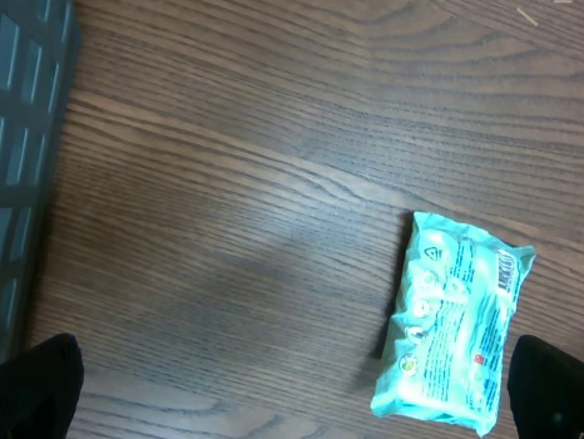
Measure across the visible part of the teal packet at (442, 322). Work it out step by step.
Actual size ≈ 6.8 cm
Endpoints: (395, 312), (505, 337)
Size in pixels = √((505 - 395)² + (337 - 312)²) = 113 px
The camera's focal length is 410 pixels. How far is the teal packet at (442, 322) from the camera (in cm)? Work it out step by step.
Distance from the camera = focal length · actual size / size in pixels = 410 · 6.8 / 113 = 24.7 cm
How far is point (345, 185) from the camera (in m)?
0.268
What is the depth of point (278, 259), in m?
0.264
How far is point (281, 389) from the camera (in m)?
0.266
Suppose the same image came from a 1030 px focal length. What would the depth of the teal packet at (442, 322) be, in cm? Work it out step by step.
Distance from the camera = focal length · actual size / size in pixels = 1030 · 6.8 / 113 = 62.0 cm
